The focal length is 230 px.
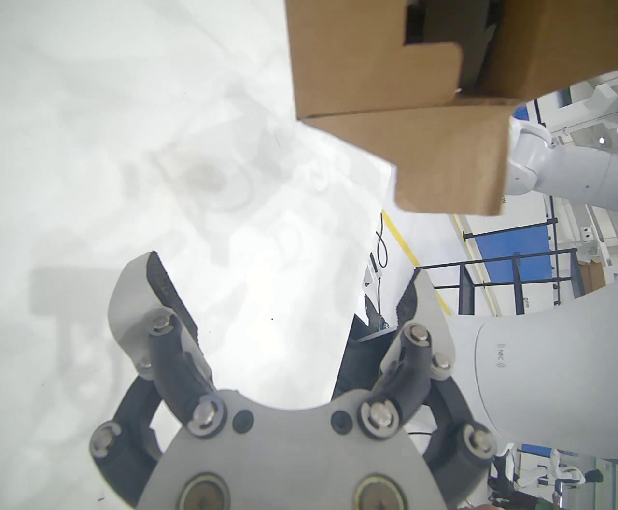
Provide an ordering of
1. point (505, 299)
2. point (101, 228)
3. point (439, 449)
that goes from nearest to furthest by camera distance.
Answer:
point (439, 449) < point (101, 228) < point (505, 299)

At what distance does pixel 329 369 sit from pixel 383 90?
0.36 meters

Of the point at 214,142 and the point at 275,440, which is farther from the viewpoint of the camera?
the point at 214,142

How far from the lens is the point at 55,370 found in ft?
0.49

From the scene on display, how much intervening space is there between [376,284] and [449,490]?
5.587 feet

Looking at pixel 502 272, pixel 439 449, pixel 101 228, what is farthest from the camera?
pixel 502 272

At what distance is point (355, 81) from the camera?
79 mm

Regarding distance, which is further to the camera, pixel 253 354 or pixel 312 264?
pixel 312 264

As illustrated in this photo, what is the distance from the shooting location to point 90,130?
7.22 inches

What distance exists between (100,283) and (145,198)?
0.08 metres

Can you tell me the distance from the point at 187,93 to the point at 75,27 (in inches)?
4.31

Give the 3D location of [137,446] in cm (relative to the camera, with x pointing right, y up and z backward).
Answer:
(-4.7, -5.6, -6.4)

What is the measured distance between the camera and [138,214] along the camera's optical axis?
0.20m

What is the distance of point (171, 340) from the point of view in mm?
76

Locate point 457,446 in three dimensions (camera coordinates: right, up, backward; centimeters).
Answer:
(4.6, -5.4, -6.1)

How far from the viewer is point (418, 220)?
7.875ft

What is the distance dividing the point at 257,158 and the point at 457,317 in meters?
0.49

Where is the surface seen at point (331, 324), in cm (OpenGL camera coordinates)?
(5.9, -10.6, -37.7)

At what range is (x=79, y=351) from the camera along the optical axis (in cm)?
16.1

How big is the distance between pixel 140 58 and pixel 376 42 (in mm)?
269

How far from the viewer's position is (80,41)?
0.18m

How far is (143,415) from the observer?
7.5 centimetres
